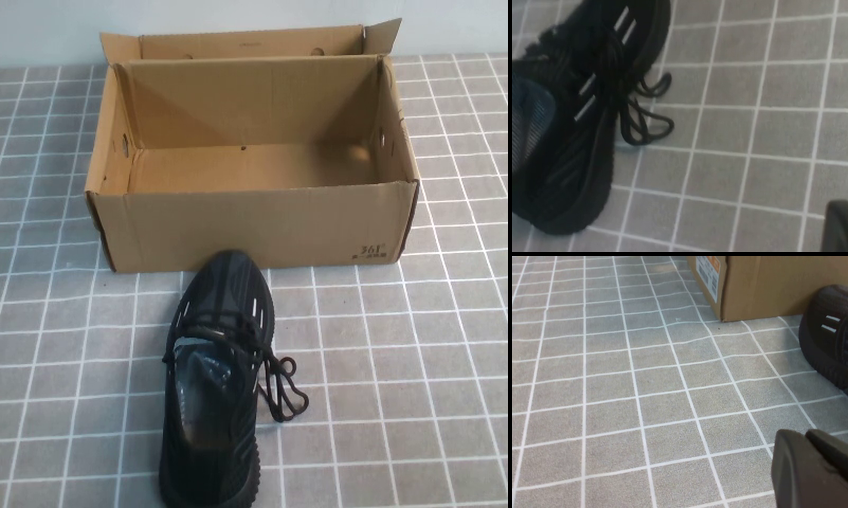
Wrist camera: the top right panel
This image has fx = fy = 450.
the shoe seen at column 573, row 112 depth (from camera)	365 millimetres.
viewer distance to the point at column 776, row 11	381 millimetres.
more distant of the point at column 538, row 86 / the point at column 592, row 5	The point at column 592, row 5.
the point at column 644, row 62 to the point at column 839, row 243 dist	326 millimetres.
